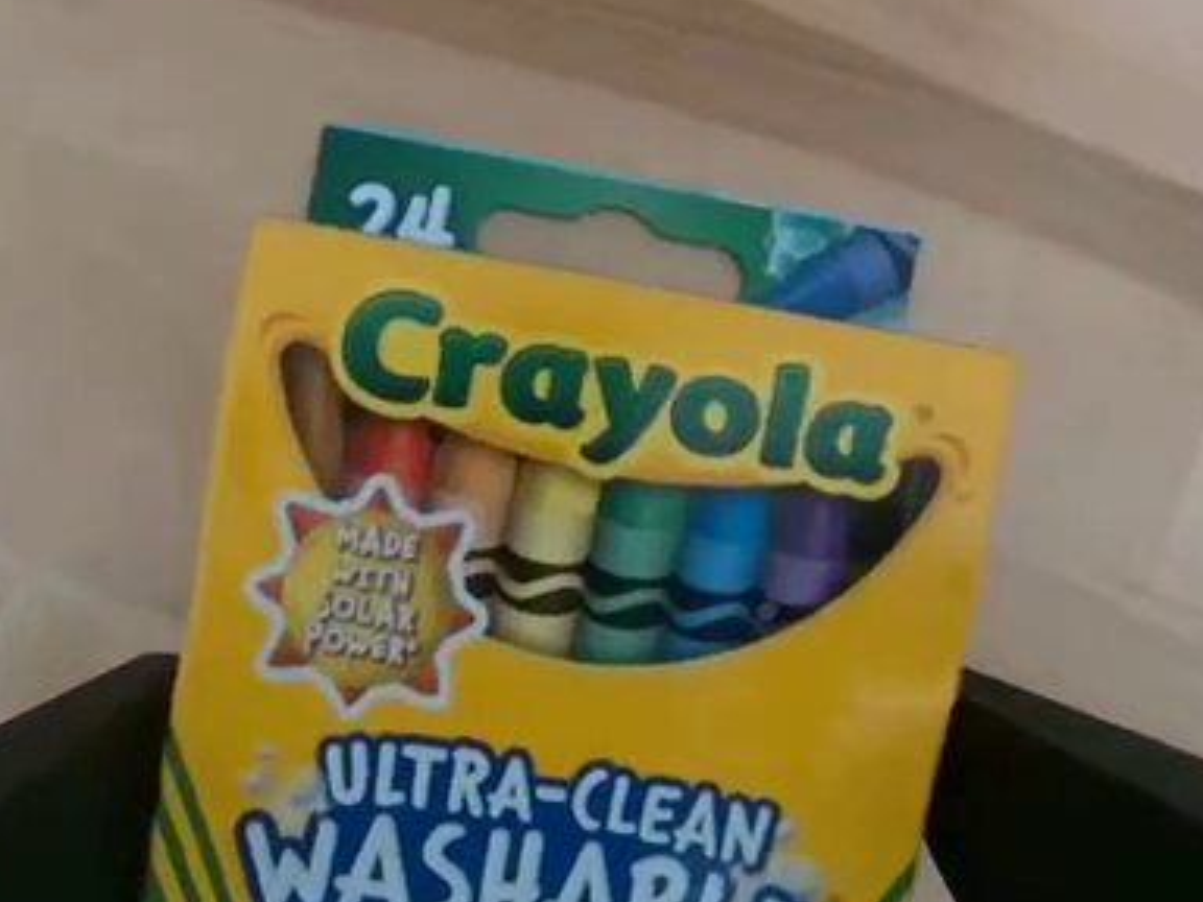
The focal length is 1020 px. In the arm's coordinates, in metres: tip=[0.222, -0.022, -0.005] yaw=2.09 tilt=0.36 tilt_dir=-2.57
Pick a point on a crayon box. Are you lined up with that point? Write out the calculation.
Crayon box: pixel (537, 859)
Going straight down, the gripper lands at: (554, 690)
Gap right in the picture ~ -0.003 m
Gap up in the picture ~ -0.010 m
Picture right, in the arm's axes = (cos(yaw), sin(yaw)) = (cos(2.09), sin(2.09)) = (-0.496, 0.868)
Picture up, in the arm's axes = (-sin(yaw), cos(yaw)) = (-0.868, -0.496)
Move = gap right * picture right + gap up * picture up = -0.003 * (-0.496, 0.868) + (-0.010) * (-0.868, -0.496) = (0.010, 0.002) m
New position = tip + move = (0.222, -0.022) + (0.010, 0.002) = (0.232, -0.020) m
Distance to move = sqrt(0.010**2 + 0.002**2) = 0.010 m
Lined up (within 0.02 m)? 0.010 < 0.02, so yes
